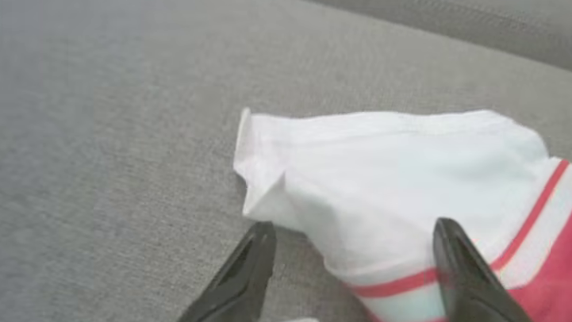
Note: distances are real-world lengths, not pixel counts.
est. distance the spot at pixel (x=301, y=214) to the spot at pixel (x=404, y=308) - 4.2 cm
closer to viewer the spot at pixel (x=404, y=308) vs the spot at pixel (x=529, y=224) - the spot at pixel (x=404, y=308)
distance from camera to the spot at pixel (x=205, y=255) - 13.9 cm
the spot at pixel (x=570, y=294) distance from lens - 10.4 cm
